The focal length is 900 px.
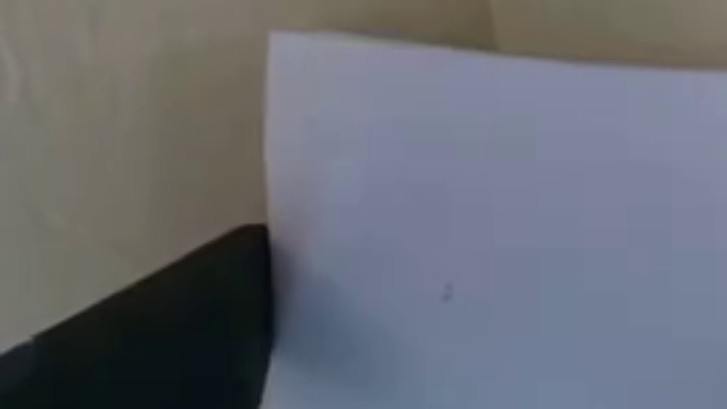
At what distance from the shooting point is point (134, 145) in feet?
0.346

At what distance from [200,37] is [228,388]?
3.8cm

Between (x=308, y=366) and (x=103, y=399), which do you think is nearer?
(x=103, y=399)

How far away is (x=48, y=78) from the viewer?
0.346ft

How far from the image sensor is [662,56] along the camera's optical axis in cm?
9.2

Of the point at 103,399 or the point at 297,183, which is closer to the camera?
the point at 103,399

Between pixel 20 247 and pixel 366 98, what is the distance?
4.6 centimetres

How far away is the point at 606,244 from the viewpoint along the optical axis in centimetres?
9.1

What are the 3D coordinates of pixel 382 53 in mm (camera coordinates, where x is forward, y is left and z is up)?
(92, -2, 16)

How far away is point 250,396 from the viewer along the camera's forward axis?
105mm

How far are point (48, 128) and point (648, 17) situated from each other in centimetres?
6.9

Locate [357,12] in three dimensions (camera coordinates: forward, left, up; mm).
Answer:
(97, 0, 21)

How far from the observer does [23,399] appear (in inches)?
2.81

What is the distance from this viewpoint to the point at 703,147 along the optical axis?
0.278ft

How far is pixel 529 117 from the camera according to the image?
0.089m

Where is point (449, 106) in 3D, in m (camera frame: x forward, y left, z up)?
(0.091, -0.009, 0.010)

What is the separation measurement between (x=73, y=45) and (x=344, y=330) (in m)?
0.044

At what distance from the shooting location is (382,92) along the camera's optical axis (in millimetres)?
93

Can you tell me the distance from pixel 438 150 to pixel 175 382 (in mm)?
34
